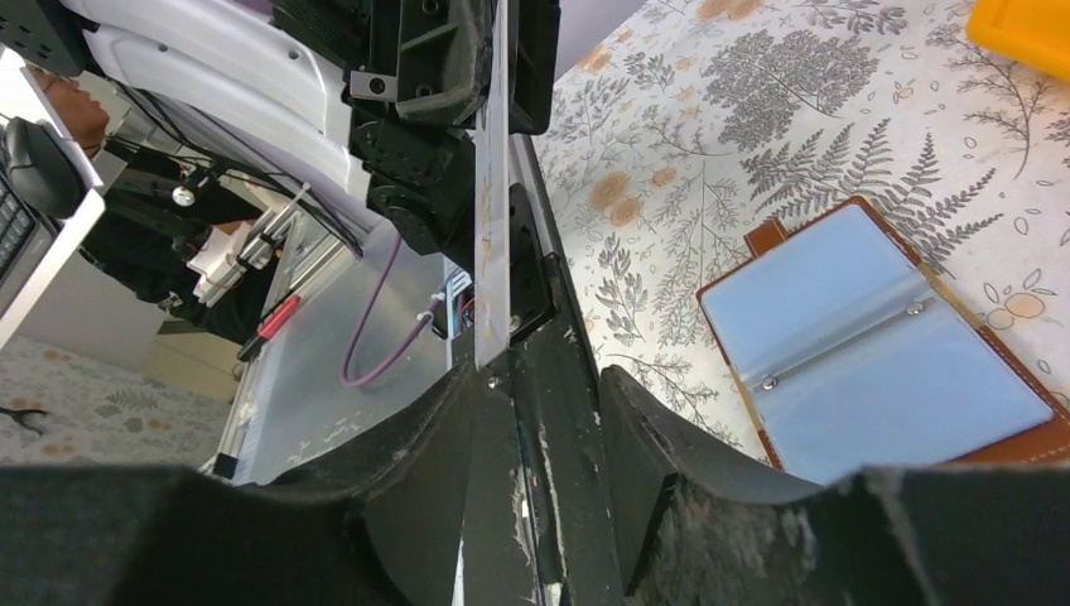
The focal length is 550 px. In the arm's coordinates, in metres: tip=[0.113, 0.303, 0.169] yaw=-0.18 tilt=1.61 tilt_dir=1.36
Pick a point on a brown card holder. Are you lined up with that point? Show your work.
Brown card holder: at (1037, 445)
Going straight down, the gripper lands at: (772, 540)
Offset right in the image: about 0.104 m
Offset up in the image: about 0.008 m
Image right, in the arm's axes = (cos(yaw), sin(yaw)) = (cos(-0.18), sin(-0.18)) = (0.984, -0.179)
Image up, in the arm's axes = (-sin(yaw), cos(yaw)) = (0.179, 0.984)
Move = offset right * image right + offset up * image up = 0.104 * (0.984, -0.179) + 0.008 * (0.179, 0.984) = (0.104, -0.011) m
Target = tip + move = (0.113, 0.303) + (0.104, -0.011) = (0.217, 0.292) m
Distance to move = sqrt(0.104^2 + (-0.011)^2) = 0.105 m
Lined up (within 0.02 m)? 0.105 >= 0.02, so no
